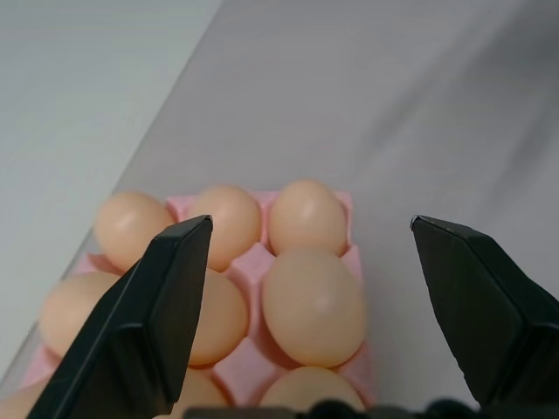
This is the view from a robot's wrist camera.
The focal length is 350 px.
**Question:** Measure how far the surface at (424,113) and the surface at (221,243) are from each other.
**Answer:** About 17.0 cm.

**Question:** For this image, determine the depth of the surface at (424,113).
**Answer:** About 23.7 cm.

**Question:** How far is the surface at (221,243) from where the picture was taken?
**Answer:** About 15.7 cm.

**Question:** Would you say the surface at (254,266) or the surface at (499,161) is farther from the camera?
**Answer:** The surface at (499,161).

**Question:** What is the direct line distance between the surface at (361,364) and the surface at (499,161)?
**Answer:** About 15.0 cm.

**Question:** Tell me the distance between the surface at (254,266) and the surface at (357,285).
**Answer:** About 4.5 cm.

